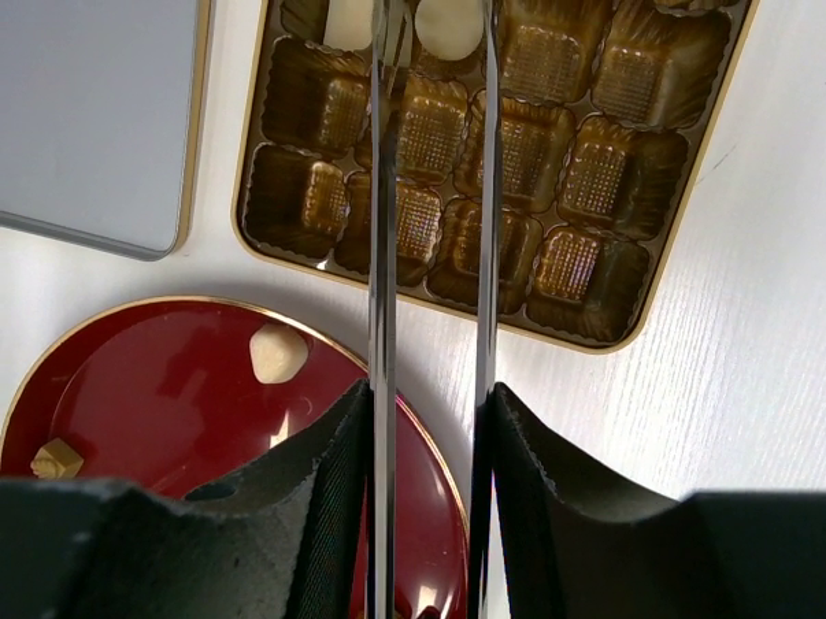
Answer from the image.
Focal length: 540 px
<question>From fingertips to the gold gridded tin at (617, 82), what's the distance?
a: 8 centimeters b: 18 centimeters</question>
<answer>b</answer>
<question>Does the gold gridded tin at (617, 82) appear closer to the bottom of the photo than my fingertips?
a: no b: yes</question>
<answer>a</answer>
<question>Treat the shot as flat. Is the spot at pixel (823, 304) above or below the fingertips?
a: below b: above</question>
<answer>b</answer>
